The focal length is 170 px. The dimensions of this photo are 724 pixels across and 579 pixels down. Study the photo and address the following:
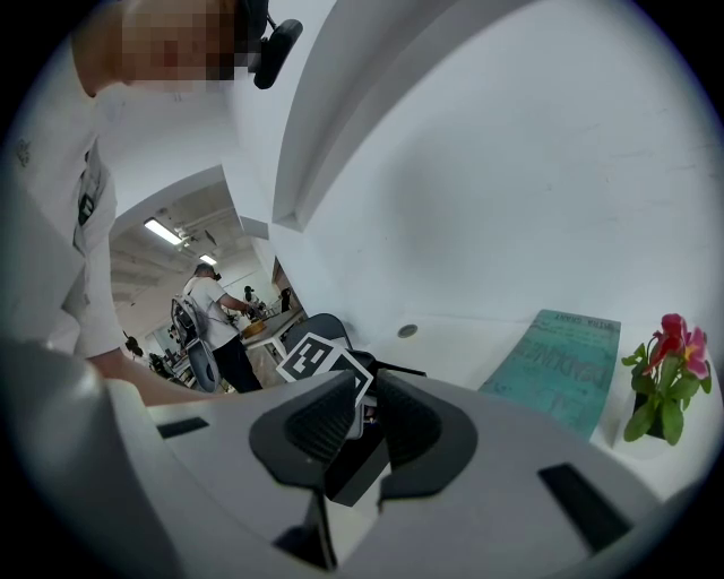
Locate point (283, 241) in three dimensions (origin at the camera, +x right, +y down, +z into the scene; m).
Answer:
(-0.545, -0.304, 1.065)

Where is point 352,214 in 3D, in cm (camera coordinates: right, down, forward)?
(-4.6, -26.8, 60.4)

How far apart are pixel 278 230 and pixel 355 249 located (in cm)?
67.2

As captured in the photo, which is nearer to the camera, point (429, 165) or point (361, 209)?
point (429, 165)

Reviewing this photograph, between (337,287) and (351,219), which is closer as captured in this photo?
(351,219)

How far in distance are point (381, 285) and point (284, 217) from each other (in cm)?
83.7

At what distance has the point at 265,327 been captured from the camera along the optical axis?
1741 mm

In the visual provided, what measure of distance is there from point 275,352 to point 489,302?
313.0 cm

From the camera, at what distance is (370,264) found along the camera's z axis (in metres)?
0.678

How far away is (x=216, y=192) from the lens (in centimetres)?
205.8

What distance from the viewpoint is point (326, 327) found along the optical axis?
1.056 metres

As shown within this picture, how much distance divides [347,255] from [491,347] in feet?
2.135

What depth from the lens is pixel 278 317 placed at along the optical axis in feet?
6.579

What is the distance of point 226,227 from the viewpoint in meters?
3.051

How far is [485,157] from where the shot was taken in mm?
226

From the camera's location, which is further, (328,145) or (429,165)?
(328,145)

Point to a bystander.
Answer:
[222,318]

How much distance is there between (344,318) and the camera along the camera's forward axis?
49.47 inches
